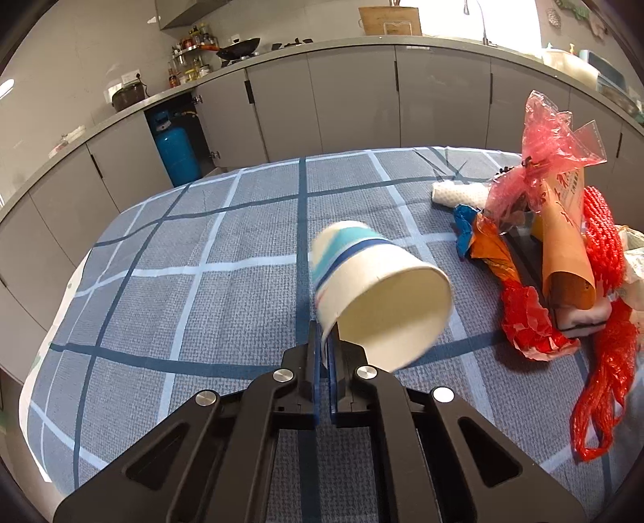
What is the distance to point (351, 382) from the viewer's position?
77mm

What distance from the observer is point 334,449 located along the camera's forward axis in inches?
4.25

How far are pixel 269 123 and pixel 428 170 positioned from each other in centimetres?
126.2

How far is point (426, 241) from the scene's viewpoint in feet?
0.673

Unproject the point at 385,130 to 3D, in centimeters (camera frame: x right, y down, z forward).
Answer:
(32.3, -64.4, 105.1)

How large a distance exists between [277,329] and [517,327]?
0.157 m

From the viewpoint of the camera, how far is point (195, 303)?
0.195 meters

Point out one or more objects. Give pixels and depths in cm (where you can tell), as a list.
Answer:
- cup [378,290]
- table [201,282]: 21.3 cm

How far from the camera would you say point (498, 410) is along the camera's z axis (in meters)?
0.099

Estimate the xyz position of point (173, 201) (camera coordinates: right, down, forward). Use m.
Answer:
(-0.239, -0.103, 0.350)

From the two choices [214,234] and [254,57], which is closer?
[214,234]

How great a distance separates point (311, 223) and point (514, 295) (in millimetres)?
193

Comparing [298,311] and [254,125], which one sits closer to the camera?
[298,311]

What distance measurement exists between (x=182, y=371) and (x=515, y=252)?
302 millimetres

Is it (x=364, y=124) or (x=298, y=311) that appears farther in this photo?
(x=364, y=124)

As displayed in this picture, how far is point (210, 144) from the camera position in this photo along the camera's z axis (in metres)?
1.511

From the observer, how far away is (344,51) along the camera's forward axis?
2.680ft

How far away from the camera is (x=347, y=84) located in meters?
0.944
